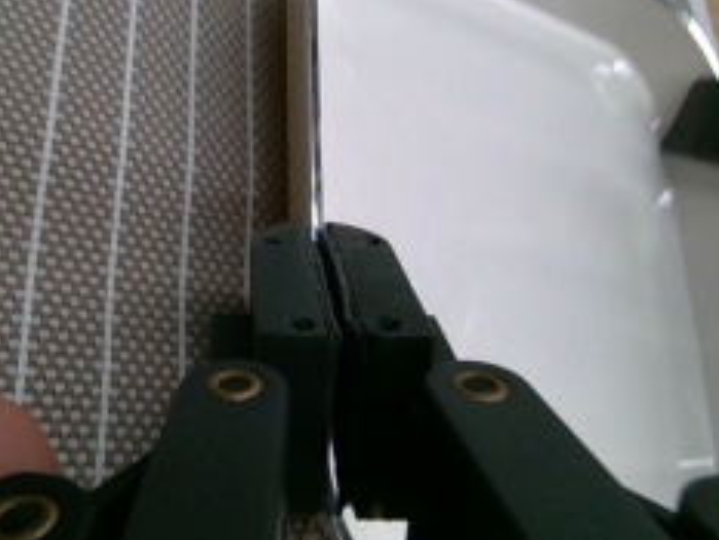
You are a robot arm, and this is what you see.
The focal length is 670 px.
### Which of the surface at x=223, y=387 and the surface at x=13, y=54 is the camera farther from?
the surface at x=13, y=54

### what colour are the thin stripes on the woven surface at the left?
the stripes are white or light grey.

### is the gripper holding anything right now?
yes, its jaws seem to be pinching the thin edge of the white, tray-like object.

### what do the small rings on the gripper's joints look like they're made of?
they look like they're made of a brassy metal.

